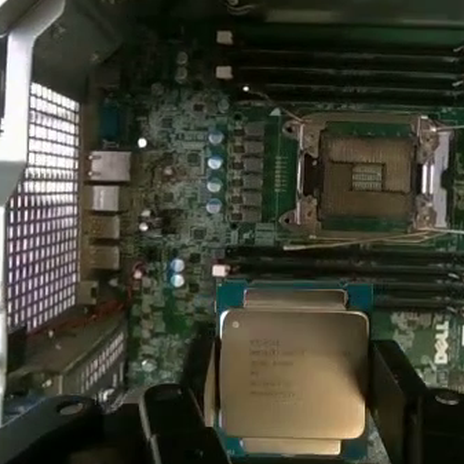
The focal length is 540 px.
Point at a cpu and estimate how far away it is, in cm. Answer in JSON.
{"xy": [293, 373], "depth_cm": 13.9}
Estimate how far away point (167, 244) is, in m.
0.337
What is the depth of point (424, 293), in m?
0.330
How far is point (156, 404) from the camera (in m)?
0.098
